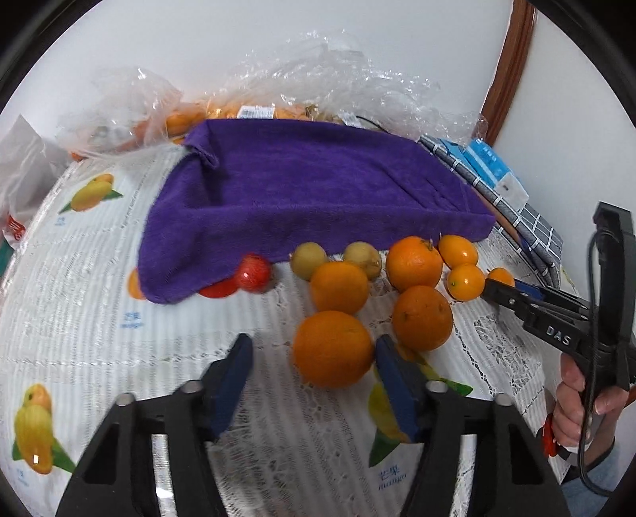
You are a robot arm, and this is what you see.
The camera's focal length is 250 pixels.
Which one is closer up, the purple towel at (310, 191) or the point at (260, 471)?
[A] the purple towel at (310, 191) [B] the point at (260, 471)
[B]
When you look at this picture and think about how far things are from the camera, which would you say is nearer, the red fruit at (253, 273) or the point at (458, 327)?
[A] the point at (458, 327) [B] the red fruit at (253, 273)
[B]
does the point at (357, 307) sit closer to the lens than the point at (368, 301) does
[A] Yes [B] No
[A]
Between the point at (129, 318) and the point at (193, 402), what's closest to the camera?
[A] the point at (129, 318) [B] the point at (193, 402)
[B]
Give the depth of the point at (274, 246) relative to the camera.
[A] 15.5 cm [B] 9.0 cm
[A]
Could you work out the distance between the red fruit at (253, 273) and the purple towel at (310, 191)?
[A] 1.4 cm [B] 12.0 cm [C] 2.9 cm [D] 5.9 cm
[B]
